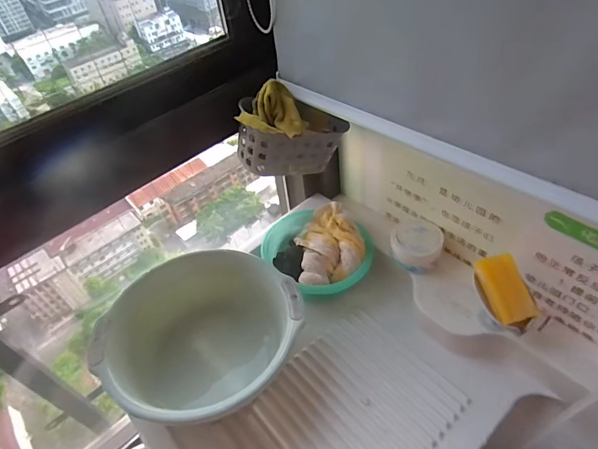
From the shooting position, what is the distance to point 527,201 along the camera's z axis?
1.941 feet

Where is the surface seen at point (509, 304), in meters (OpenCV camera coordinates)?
(0.333, 0.127, 0.636)

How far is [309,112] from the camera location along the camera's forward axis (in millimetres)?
702

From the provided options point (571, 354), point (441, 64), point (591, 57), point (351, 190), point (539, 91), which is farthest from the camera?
point (351, 190)

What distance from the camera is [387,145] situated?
75.8 cm

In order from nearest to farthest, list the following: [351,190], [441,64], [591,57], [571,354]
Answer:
[591,57]
[441,64]
[571,354]
[351,190]

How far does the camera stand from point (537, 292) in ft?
2.25

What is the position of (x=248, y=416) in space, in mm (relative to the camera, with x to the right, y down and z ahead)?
(-80, 306, 639)

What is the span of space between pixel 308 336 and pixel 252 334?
11.1 centimetres

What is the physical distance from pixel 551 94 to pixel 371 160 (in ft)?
1.38

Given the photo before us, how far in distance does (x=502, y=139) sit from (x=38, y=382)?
1.29m

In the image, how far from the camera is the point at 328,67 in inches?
23.47

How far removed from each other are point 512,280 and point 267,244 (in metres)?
0.46

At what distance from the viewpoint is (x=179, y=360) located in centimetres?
73.1

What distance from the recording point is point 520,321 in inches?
24.67

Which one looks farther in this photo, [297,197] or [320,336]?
[297,197]

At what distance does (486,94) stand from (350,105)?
190mm

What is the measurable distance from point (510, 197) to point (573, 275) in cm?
15.3

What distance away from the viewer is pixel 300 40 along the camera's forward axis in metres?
0.60

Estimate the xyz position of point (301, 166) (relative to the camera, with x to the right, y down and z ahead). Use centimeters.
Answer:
(0.4, -10.6, 73.1)

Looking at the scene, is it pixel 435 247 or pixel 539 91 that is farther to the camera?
pixel 435 247

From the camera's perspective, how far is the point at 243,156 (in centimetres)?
70.8

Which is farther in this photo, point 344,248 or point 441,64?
point 344,248
